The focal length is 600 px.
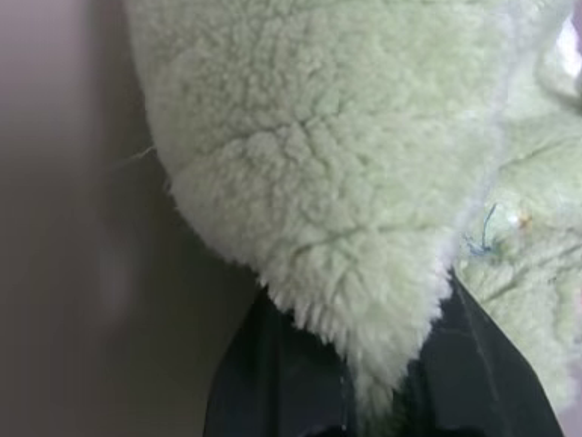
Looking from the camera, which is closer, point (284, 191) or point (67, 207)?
point (284, 191)

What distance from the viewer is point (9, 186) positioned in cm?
8.8

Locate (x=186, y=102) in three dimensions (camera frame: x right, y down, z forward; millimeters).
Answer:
(-13, -14, 72)

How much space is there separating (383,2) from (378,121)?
0.014 m

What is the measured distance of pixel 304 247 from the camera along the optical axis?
0.064 meters

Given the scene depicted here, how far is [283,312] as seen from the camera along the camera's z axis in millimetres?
66

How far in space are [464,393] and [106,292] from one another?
0.058 meters

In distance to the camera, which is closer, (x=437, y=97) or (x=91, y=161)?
(x=437, y=97)

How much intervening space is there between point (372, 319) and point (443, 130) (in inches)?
0.88

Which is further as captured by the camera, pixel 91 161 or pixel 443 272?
pixel 91 161

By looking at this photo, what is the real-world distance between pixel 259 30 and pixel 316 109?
0.012 m

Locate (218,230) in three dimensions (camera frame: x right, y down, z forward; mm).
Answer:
(-8, 1, 70)

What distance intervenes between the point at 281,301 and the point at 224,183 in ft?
0.048

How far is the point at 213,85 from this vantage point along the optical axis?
6.9 cm

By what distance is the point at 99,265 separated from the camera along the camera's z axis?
9.6cm

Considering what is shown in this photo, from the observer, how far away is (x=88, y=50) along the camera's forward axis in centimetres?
10.0

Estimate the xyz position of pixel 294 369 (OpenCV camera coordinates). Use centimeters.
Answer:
(0.0, 1.6, 6.3)

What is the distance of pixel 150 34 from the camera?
0.078 metres

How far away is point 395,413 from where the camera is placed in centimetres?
6.7

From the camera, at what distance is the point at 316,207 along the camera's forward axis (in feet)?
0.207
